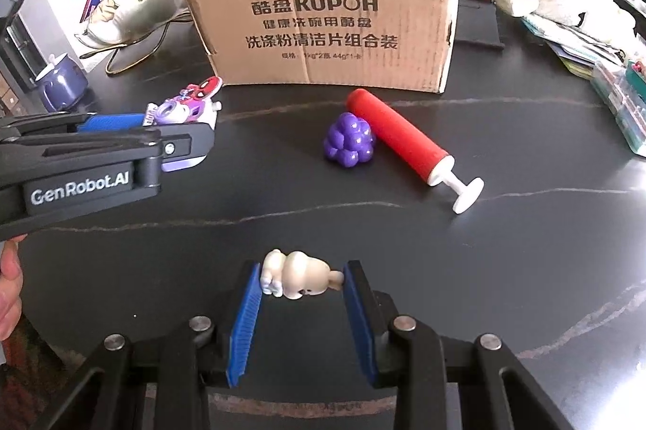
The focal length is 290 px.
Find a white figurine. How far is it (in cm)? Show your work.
Position in the image: (292, 275)
Endpoints: (298, 298), (306, 254)
Size in the image = √((306 - 298)² + (298 - 254)²) = 45 px
Physical size ≈ 1.9 cm
Depth = focal length × physical size / size in the image = 290 × 1.9 / 45 = 12.2 cm
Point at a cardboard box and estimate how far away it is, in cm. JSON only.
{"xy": [356, 2], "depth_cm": 18.7}
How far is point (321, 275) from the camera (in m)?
0.112
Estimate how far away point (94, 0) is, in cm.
33.8
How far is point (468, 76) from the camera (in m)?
0.255
